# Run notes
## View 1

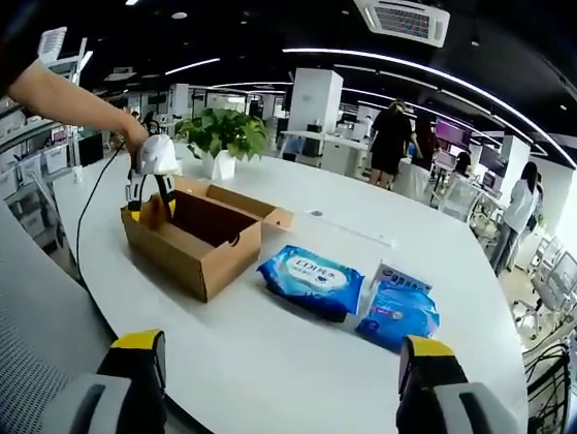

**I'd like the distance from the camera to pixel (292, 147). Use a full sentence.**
Pixel (292, 147) sits 4480 mm from the camera.

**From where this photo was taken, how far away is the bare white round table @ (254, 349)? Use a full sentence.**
The camera's distance to the bare white round table @ (254, 349) comes out to 258 mm.

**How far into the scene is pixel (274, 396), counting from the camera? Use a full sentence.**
The camera sees pixel (274, 396) at a depth of 198 mm.

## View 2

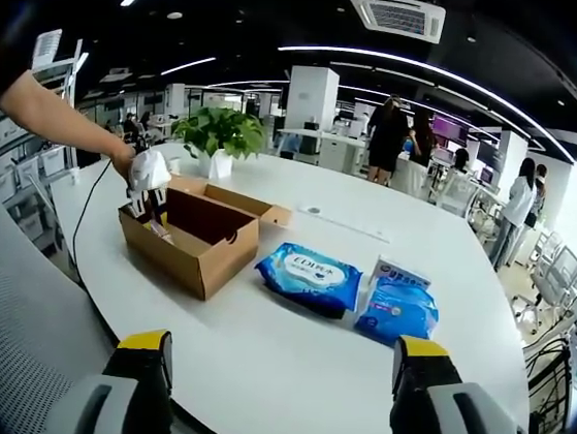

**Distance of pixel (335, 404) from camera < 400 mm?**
yes

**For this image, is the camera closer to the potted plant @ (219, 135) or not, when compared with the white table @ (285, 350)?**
no

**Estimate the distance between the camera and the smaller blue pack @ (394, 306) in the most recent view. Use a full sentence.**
The distance from the camera to the smaller blue pack @ (394, 306) in the most recent view is 284 mm.

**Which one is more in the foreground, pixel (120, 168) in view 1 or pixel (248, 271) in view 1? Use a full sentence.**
Of pixel (120, 168) in view 1 and pixel (248, 271) in view 1, the camera is closer to pixel (248, 271) in view 1.

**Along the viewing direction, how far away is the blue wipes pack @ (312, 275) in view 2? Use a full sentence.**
The camera sees the blue wipes pack @ (312, 275) in view 2 at a depth of 349 mm.

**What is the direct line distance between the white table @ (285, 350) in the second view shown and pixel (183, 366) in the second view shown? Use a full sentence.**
The Euclidean distance from the white table @ (285, 350) in the second view shown to pixel (183, 366) in the second view shown measures 144 mm.

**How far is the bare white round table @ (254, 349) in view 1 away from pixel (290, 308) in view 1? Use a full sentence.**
The actual distance between the bare white round table @ (254, 349) in view 1 and pixel (290, 308) in view 1 is close to 99 mm.

